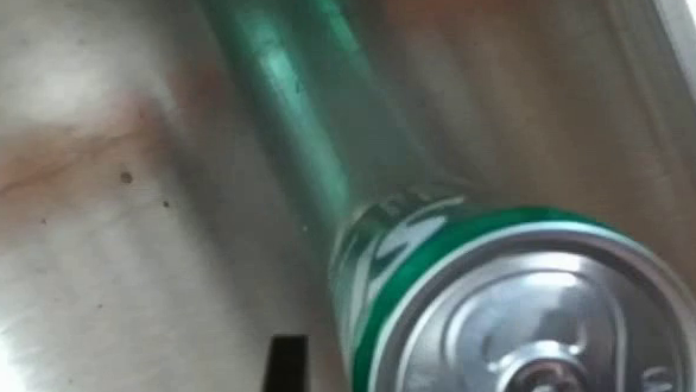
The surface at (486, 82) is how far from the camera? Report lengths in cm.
20.6
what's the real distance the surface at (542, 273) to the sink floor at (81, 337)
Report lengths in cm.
11.3
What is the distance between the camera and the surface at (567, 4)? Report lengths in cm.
20.5
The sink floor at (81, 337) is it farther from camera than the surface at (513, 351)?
Yes
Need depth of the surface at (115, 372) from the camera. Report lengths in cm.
20.2
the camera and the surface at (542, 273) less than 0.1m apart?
No
